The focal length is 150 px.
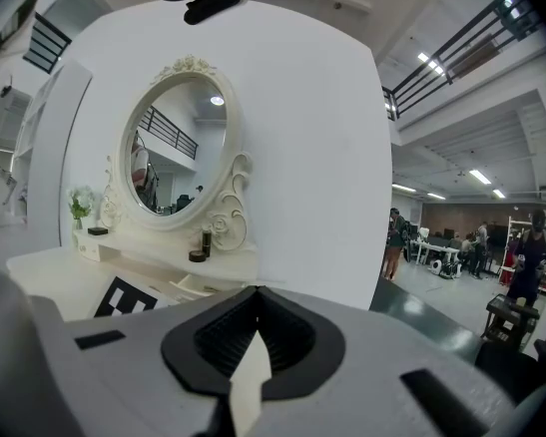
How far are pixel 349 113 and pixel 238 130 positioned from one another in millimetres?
458

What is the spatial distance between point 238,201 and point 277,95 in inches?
16.48

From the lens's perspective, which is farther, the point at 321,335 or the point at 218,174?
the point at 218,174

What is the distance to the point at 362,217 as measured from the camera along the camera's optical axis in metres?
0.548

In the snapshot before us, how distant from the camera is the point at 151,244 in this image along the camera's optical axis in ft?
1.371

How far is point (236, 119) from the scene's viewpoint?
416 millimetres

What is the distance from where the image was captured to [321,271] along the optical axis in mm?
545

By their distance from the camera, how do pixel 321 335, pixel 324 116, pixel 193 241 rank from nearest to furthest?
pixel 321 335 < pixel 193 241 < pixel 324 116

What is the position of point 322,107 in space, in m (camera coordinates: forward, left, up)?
(0.485, -0.200, 0.422)

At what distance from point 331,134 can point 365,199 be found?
0.914 ft

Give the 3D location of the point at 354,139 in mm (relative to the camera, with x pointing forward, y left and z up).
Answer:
(517, -327, 307)

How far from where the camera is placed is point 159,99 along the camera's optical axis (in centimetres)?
42.1

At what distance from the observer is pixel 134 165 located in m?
0.437

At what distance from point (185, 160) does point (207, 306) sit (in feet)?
1.773

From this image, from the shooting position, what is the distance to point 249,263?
42.4 cm

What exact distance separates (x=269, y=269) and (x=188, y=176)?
0.438m

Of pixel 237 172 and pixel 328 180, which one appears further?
pixel 328 180

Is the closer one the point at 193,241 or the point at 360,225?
the point at 193,241

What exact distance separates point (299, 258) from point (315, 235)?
9.9 cm

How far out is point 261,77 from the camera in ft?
1.437

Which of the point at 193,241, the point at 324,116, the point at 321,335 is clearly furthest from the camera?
the point at 324,116

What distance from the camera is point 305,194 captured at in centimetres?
50.9

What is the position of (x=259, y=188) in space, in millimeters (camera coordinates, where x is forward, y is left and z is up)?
(482, 45, 100)
